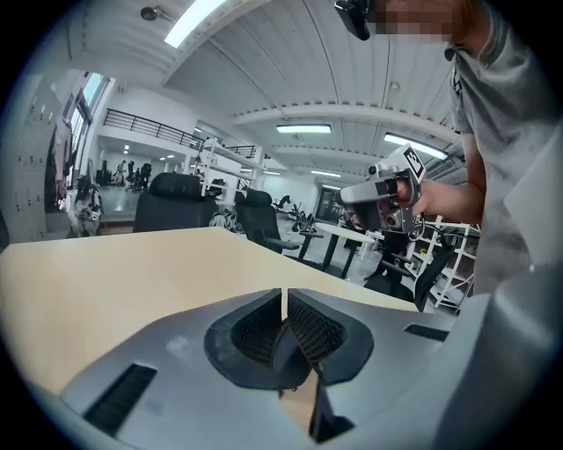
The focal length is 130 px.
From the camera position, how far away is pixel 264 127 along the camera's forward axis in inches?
114.70

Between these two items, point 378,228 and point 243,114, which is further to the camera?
point 243,114

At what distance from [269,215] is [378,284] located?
122.2 centimetres

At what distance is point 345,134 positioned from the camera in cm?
249.0

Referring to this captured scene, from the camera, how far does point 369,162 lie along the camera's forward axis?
10.169 ft

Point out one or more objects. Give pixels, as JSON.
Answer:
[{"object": "case", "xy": [287, 350]}]

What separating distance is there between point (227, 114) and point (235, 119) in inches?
8.97

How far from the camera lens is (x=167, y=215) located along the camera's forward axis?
637mm

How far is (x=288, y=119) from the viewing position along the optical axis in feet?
7.41

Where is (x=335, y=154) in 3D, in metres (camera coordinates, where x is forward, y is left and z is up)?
(3.420, -1.464, 2.039)

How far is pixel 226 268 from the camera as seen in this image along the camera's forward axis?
0.37 metres

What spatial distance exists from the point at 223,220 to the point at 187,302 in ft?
8.65

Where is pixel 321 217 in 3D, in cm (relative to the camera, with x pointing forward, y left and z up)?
(493.8, -140.3, 28.6)

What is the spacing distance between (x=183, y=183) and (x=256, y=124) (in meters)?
3.11

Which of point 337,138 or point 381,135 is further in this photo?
point 337,138

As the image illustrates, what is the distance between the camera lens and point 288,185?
4781mm

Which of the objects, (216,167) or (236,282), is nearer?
(236,282)

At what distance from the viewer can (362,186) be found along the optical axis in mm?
175
